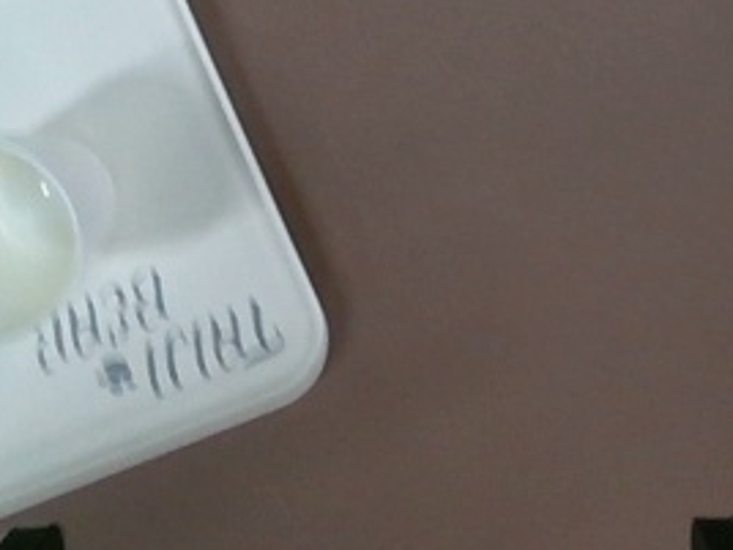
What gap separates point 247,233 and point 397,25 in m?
0.109

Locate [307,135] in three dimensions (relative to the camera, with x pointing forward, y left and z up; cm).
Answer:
(44.6, 2.4, 5.9)

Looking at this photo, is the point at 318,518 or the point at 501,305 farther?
the point at 318,518

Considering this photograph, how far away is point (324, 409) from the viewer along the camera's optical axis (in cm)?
47.8

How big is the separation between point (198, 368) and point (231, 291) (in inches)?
1.48

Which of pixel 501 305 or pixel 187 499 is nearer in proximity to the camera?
pixel 501 305

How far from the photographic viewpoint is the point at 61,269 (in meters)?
0.410

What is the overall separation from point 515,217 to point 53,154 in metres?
0.192

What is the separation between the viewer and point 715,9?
0.421m

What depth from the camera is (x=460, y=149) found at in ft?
1.455

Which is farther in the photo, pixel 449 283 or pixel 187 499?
pixel 187 499

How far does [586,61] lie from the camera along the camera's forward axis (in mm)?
430

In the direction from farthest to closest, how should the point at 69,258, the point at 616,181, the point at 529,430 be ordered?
the point at 529,430
the point at 616,181
the point at 69,258

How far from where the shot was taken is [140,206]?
17.99 inches

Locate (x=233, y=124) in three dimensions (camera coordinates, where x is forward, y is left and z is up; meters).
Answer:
(0.439, 0.054, 0.063)

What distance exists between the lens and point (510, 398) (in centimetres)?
47.2

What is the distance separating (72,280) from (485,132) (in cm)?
17.4

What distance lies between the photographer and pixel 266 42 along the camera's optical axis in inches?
17.18

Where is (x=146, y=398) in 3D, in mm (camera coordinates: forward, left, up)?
(479, 95, -52)

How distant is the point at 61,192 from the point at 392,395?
173mm

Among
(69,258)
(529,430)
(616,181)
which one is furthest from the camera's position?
(529,430)

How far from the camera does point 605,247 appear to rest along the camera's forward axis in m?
0.451

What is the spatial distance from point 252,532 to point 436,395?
0.104 m
